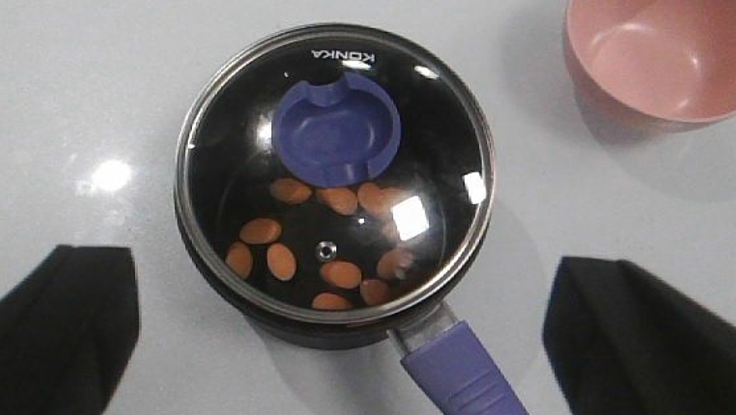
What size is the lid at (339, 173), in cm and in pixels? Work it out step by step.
True size ≈ 16.3 cm
Edges: (178, 173), (493, 173)
Size in pixels = 493 - 178 = 315 px
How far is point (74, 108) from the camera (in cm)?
45.4
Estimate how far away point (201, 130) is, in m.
0.351
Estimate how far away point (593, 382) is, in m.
0.089
